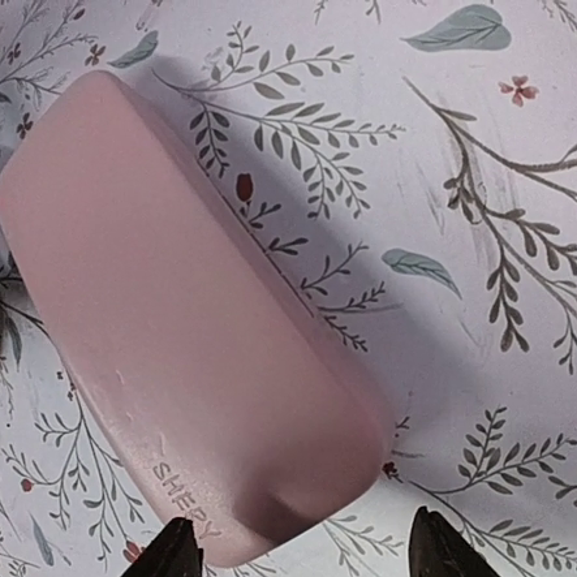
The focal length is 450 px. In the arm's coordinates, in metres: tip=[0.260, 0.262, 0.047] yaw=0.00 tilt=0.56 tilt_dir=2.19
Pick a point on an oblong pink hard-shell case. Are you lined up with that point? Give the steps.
Oblong pink hard-shell case: pixel (246, 422)
Going straight down, the gripper lands at: (316, 522)
Gap right in the picture ~ -0.017 m
Gap up in the picture ~ 0.025 m
Picture right, in the arm's axes = (cos(yaw), sin(yaw)) = (cos(0.00), sin(0.00)) = (1.000, 0.000)
Picture up, in the arm's axes = (-sin(yaw), cos(yaw)) = (0.000, 1.000)
Move = gap right * picture right + gap up * picture up = -0.017 * (1.000, 0.000) + 0.025 * (0.000, 1.000) = (-0.017, 0.025) m
Goal = tip + move = (0.260, 0.262) + (-0.017, 0.025) = (0.243, 0.287) m
Distance to move = sqrt((-0.017)**2 + 0.025**2) = 0.030 m
Lined up (within 0.02 m)? 0.030 >= 0.02, so no
